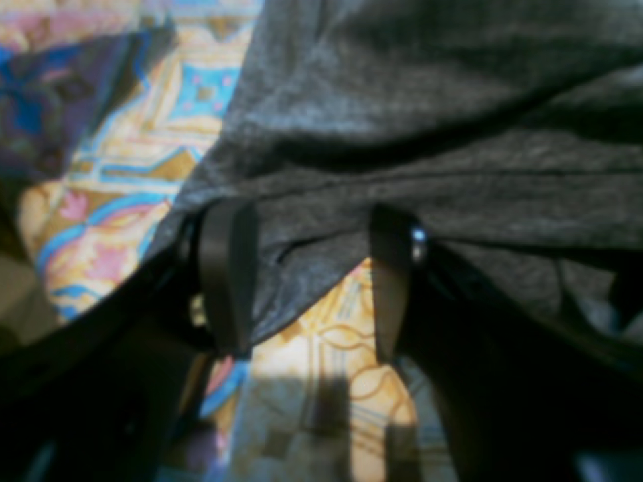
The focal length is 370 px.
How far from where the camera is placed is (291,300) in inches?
4.20

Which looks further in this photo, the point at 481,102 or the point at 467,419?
the point at 481,102

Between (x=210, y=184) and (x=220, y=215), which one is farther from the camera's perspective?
(x=210, y=184)

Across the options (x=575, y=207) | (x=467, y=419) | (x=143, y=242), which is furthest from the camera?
(x=143, y=242)

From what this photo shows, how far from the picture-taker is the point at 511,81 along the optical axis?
0.11 metres

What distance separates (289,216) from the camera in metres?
0.10

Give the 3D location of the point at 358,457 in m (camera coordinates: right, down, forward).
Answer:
(0.010, 0.061, 0.103)

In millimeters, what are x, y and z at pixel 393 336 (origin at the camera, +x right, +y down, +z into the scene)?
(18, 24, 92)

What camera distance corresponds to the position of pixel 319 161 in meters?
0.11

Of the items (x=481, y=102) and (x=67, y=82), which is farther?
(x=67, y=82)

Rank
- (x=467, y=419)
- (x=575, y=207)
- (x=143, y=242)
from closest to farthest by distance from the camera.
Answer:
(x=467, y=419)
(x=575, y=207)
(x=143, y=242)

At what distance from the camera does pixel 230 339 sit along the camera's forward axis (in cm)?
9.1

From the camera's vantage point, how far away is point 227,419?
0.354 ft

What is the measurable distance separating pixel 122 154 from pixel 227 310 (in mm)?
84

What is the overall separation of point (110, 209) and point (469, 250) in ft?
0.39

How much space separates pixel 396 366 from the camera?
0.352 feet

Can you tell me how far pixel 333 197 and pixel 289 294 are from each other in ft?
0.10

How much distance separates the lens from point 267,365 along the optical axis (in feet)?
0.36

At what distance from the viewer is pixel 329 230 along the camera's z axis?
0.11 m

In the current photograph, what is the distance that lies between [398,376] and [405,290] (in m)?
0.04

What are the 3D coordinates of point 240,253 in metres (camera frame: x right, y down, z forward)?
(-0.020, 0.003, 0.088)

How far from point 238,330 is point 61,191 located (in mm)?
94

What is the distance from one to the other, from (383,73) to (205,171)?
62 millimetres
